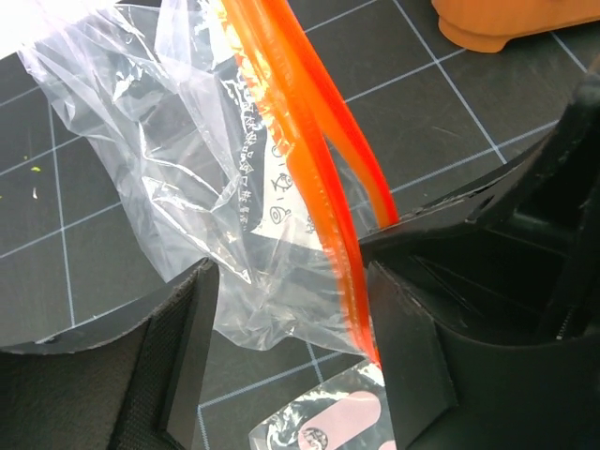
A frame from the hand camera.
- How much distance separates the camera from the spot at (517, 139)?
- 31.6 cm.
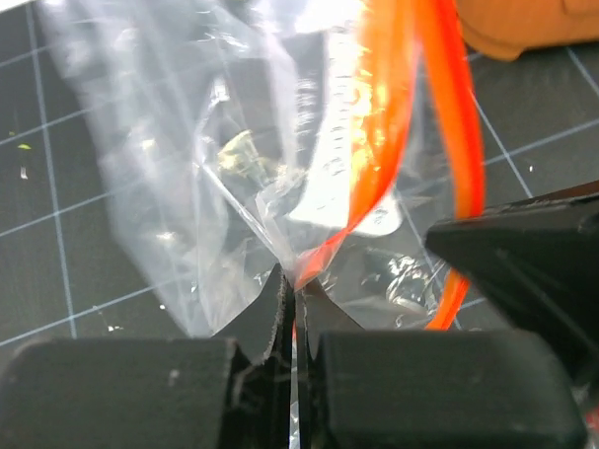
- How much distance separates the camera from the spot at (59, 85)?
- 43.5 cm.
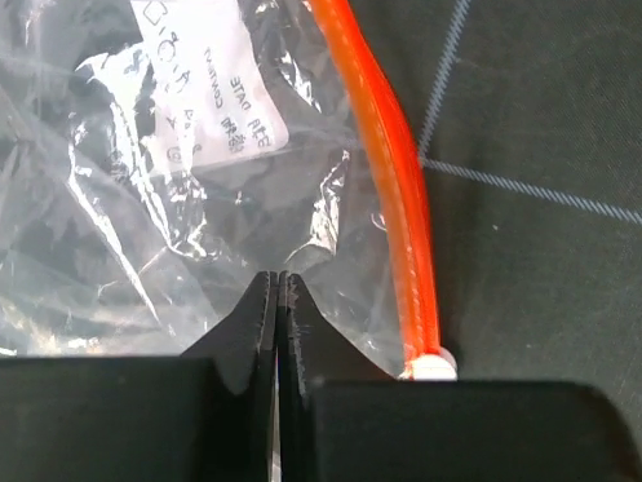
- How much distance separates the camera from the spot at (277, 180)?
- 20.2 cm.
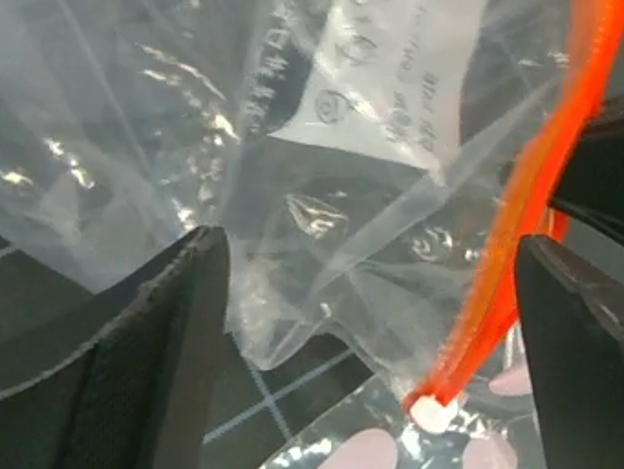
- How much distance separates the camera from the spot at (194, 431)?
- 12.9 cm.
